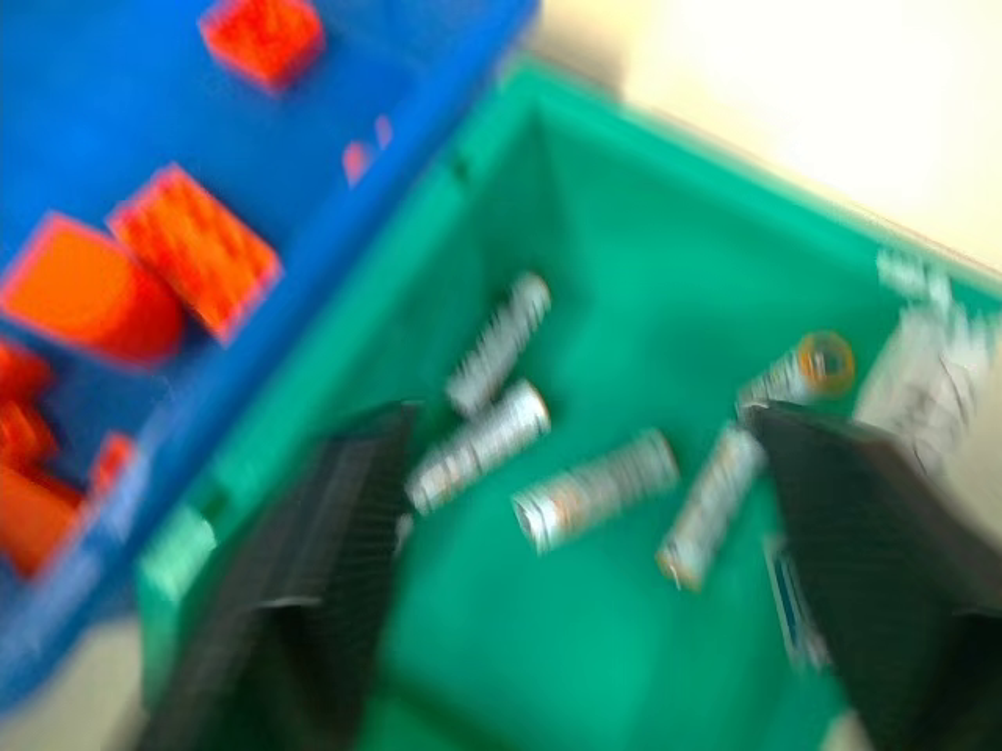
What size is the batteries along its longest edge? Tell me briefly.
Around 52 mm long.
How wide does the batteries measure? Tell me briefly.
Maybe 18 mm.
